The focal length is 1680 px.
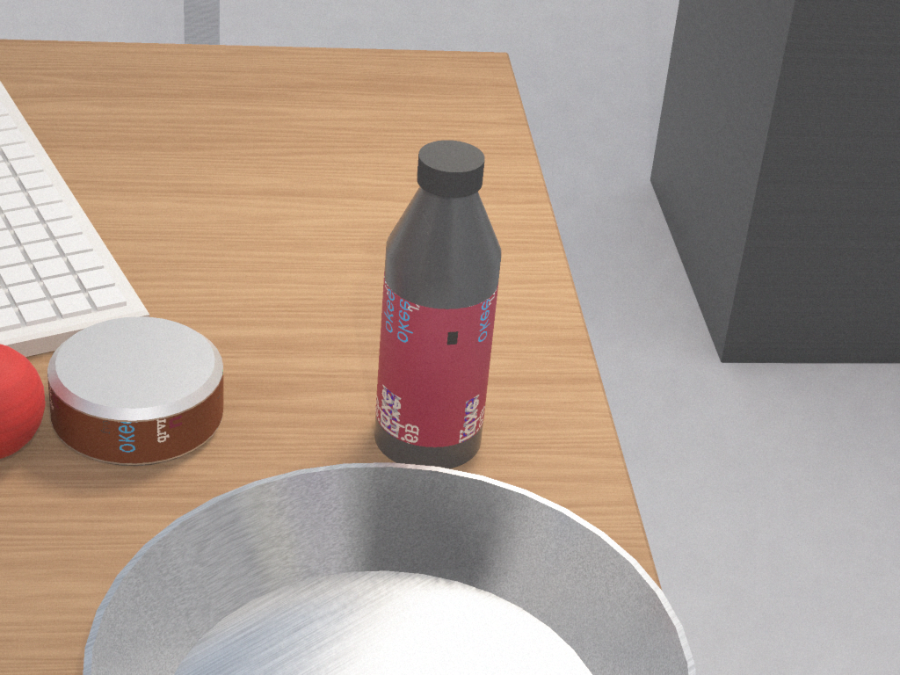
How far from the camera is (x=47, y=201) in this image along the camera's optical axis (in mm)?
977

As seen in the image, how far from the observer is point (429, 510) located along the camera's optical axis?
2.492 ft

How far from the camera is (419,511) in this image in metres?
0.760

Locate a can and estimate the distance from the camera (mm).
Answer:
(135, 390), 806 mm

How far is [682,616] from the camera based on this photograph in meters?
1.666

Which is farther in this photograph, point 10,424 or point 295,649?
point 10,424

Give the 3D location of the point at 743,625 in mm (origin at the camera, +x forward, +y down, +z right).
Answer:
(1662, 284, 290)

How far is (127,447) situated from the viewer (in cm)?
80.3

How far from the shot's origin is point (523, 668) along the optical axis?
0.718m

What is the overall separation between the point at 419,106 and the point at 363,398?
0.334 m

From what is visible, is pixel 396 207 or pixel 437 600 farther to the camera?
pixel 396 207

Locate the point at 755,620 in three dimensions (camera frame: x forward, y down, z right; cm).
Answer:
(166.9, 28.0, 30.3)

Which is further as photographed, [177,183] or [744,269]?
[744,269]

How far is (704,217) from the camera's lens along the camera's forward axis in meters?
2.101

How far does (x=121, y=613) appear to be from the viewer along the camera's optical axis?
68.0 centimetres

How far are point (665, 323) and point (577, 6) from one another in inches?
37.59

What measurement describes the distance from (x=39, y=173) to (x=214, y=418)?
25.7cm

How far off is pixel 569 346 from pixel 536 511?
19.5 cm
